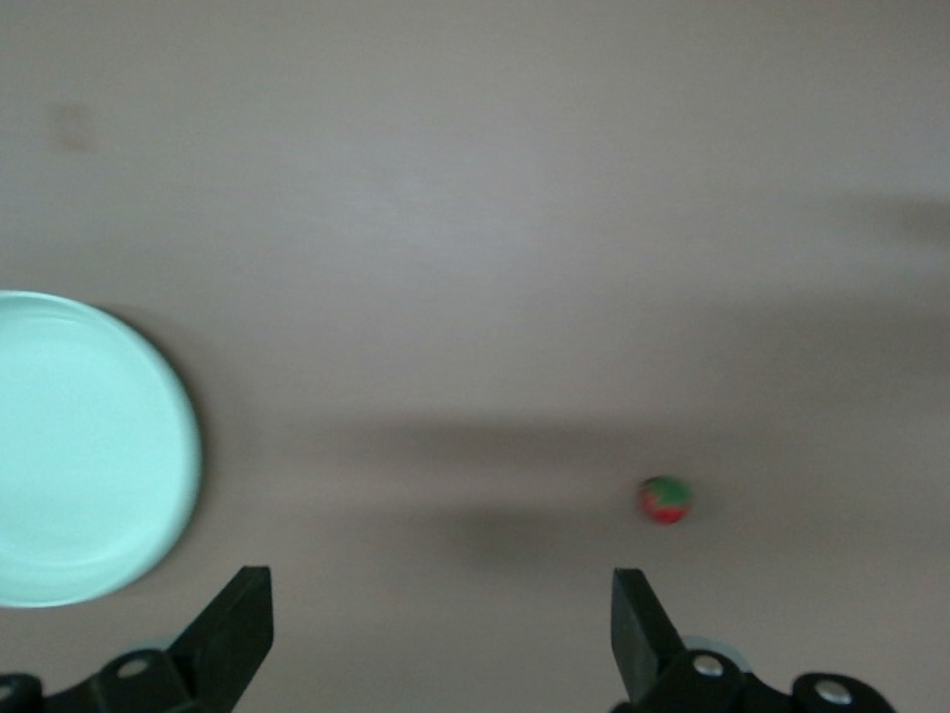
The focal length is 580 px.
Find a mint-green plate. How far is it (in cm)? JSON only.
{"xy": [100, 449], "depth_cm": 37.6}
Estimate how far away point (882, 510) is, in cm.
40.1
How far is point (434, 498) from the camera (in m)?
0.391
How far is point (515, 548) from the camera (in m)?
0.396
